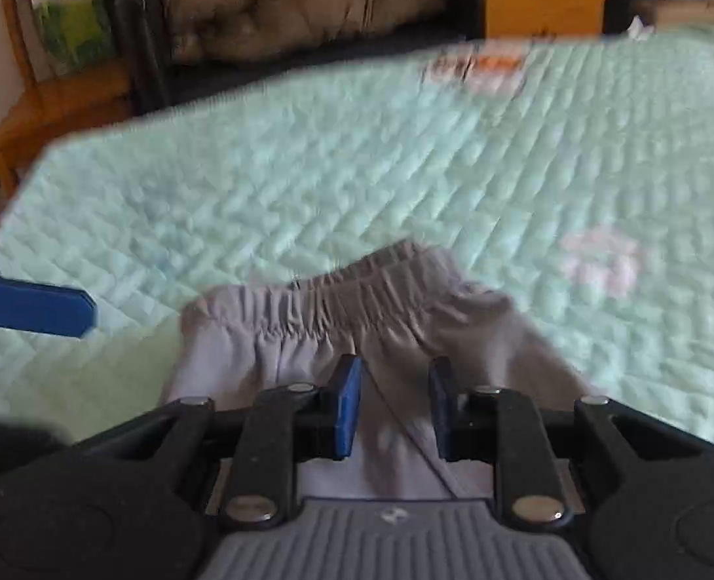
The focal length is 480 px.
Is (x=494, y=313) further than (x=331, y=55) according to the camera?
No

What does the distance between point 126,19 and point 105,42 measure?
44.7 cm

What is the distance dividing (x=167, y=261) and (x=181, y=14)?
0.823m

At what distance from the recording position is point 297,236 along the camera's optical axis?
0.271m

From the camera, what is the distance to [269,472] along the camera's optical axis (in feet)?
0.221

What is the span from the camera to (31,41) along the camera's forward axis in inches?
40.90

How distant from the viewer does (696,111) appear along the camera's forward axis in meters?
0.337

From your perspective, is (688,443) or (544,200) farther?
(544,200)

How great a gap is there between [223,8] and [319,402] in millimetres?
987

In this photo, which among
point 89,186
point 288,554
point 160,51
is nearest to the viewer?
point 288,554

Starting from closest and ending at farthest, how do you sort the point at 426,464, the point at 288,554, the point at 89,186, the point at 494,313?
the point at 288,554
the point at 426,464
the point at 494,313
the point at 89,186

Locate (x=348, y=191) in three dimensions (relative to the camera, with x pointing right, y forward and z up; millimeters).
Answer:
(-5, 296, 60)

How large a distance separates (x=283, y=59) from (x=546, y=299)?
2.596 ft

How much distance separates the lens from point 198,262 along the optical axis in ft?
0.865

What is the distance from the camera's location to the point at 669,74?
0.391 metres

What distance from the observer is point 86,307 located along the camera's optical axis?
0.176 meters

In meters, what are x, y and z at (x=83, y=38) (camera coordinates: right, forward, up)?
(-0.753, 1.035, 0.649)

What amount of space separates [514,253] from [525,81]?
231 millimetres

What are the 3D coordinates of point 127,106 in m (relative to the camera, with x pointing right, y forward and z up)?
(-0.495, 0.904, 0.376)

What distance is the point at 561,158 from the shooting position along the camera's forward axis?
1.005 ft

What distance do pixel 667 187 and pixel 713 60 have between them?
32.8 cm

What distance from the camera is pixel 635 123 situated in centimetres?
32.8

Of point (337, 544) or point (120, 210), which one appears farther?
point (120, 210)
